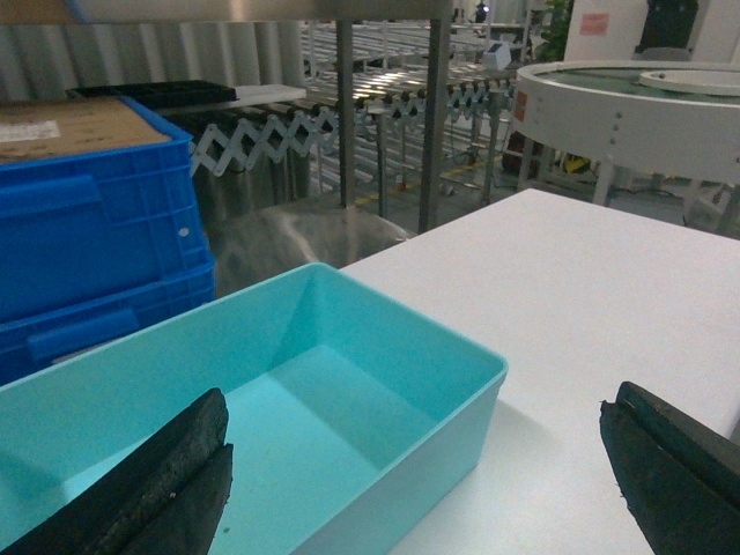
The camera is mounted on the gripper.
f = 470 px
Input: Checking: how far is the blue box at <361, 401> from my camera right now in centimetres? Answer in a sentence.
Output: I'd say 45.0 cm.
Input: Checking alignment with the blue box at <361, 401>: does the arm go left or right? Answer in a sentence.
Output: I'm going with left.
